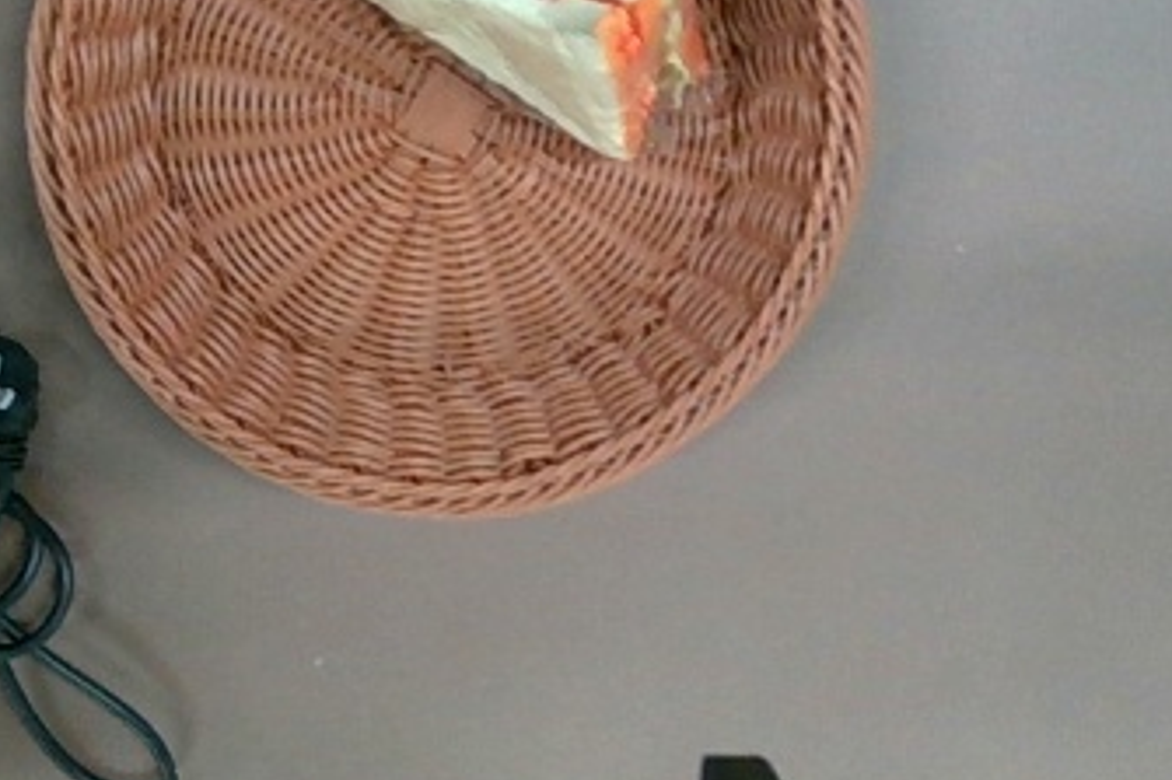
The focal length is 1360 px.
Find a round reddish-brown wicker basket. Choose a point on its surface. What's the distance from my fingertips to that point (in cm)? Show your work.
Where the fingertips would meet: pixel (311, 778), depth ~ 16.3 cm
Round reddish-brown wicker basket: pixel (376, 281), depth ~ 53.1 cm
Ahead = object depth - fingertip depth = 53.1 - 16.3 = 36.8 cm
Right of the fingertips ~ -0.2 cm
Down from the fingertips ~ -7.7 cm
Distance = sqrt(ahead**2 + right**2 + down**2) = sqrt(36.8**2 + (-0.2)**2 + (-7.7)**2) = 37.6 cm
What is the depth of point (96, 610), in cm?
59.4
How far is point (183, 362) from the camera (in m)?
0.511
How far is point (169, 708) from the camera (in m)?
0.610
